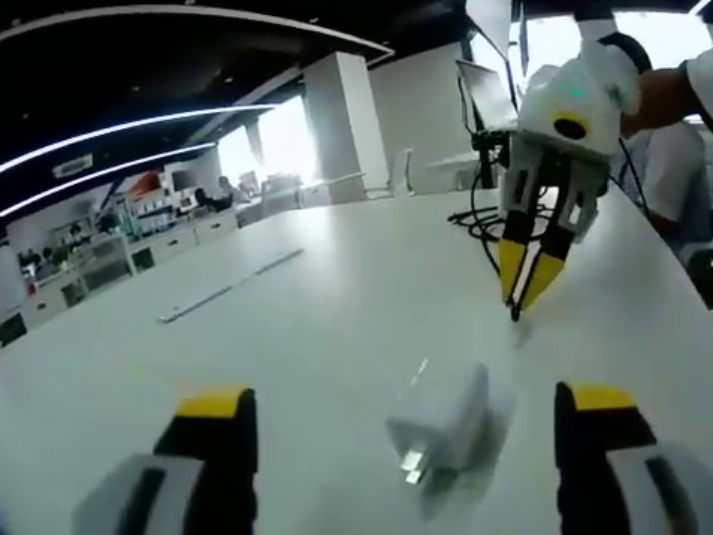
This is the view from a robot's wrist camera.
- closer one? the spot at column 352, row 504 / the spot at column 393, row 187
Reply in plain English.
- The spot at column 352, row 504 is the nearer one.
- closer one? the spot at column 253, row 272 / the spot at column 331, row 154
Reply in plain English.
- The spot at column 253, row 272 is the nearer one.
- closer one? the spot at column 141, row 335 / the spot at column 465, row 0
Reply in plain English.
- The spot at column 141, row 335 is the nearer one.
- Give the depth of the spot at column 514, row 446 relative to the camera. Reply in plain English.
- Close to 12.0 cm.
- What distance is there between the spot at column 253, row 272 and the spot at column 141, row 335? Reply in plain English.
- 22.3 cm or so.
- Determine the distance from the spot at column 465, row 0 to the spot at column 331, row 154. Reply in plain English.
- 436.2 cm or so.
